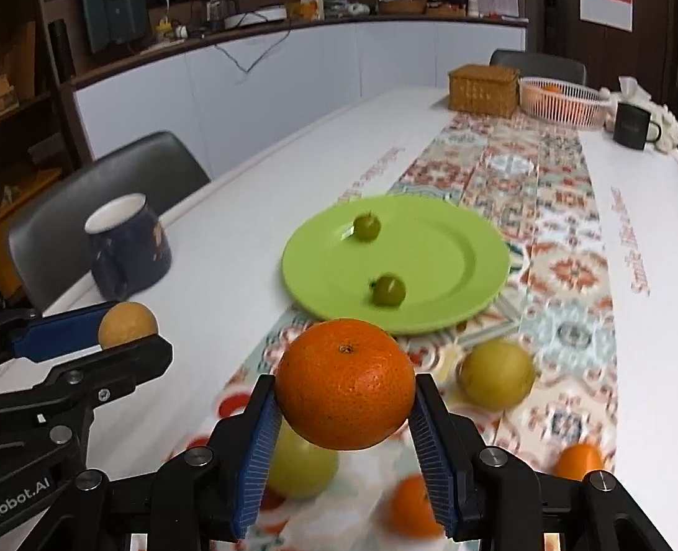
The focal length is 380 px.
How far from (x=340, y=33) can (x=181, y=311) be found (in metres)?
1.768

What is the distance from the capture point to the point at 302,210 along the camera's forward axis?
0.488 metres

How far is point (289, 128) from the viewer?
149.9cm

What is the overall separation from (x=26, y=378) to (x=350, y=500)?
1.140ft

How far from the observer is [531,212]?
436 mm

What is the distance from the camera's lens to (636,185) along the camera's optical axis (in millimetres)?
489

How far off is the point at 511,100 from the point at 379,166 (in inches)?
18.01

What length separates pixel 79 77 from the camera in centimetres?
70.7

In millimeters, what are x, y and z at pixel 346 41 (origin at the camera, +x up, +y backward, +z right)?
(1190, -1685, 35)

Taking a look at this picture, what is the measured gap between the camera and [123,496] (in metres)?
0.064

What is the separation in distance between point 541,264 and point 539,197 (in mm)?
164

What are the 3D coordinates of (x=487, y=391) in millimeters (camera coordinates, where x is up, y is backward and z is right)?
(-72, -217, 92)

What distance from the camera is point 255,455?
0.083 metres

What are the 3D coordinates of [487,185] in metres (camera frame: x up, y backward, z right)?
(0.127, -0.502, 0.208)

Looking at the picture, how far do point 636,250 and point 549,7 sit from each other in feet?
6.840

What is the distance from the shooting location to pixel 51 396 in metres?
0.083

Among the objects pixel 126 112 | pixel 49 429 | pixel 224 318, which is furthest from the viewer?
pixel 126 112

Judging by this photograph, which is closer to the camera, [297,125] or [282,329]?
[282,329]

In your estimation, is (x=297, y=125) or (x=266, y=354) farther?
(x=297, y=125)

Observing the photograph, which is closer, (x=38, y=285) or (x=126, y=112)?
(x=38, y=285)

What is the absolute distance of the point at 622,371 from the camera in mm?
240

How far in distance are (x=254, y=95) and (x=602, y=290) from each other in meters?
1.305

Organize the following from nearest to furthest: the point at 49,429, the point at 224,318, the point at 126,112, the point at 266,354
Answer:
the point at 49,429, the point at 266,354, the point at 224,318, the point at 126,112
